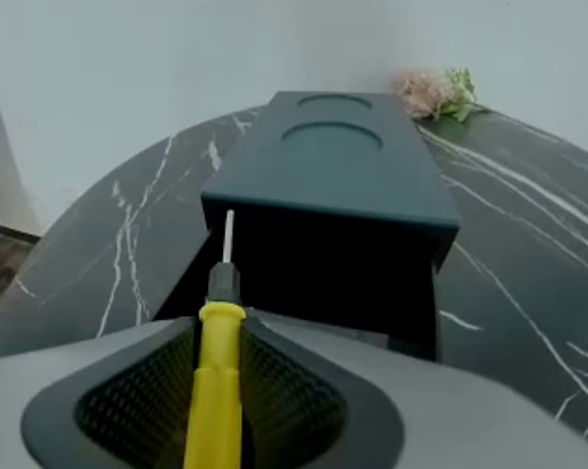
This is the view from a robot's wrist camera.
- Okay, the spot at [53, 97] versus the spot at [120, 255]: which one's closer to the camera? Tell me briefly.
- The spot at [120, 255], it seems.
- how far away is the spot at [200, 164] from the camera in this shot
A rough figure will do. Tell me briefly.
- Close to 32 cm.
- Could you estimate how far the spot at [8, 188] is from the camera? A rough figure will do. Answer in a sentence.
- Its depth is about 78 cm.
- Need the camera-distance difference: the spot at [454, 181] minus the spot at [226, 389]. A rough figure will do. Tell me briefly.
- By about 19 cm.
